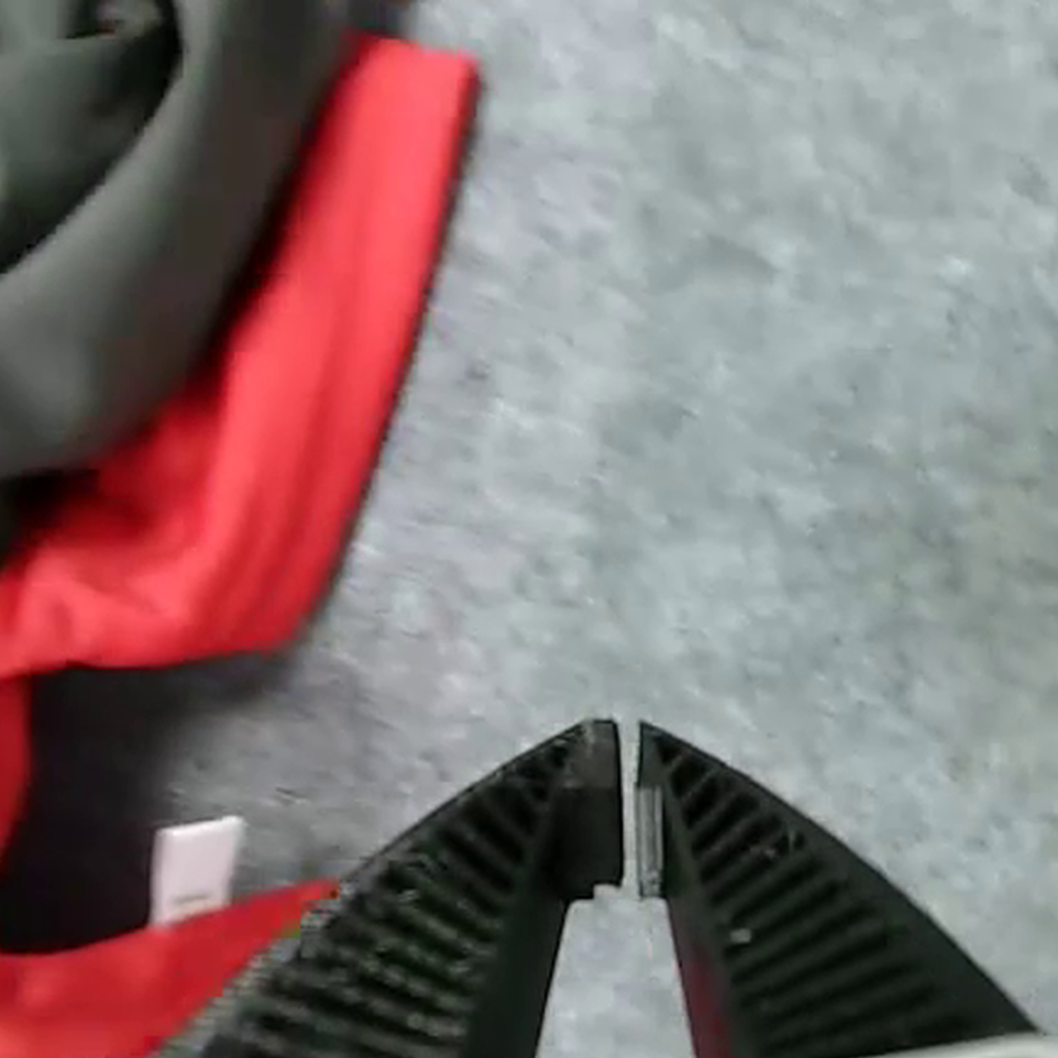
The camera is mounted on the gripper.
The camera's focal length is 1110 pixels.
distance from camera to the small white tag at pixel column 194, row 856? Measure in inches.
Around 6.4 inches.

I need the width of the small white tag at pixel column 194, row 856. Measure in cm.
Looks like 1.2 centimeters.

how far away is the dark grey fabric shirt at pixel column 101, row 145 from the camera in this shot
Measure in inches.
6.3 inches from the camera.

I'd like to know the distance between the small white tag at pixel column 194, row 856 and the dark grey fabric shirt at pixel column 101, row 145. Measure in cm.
Roughly 10.4 centimeters.

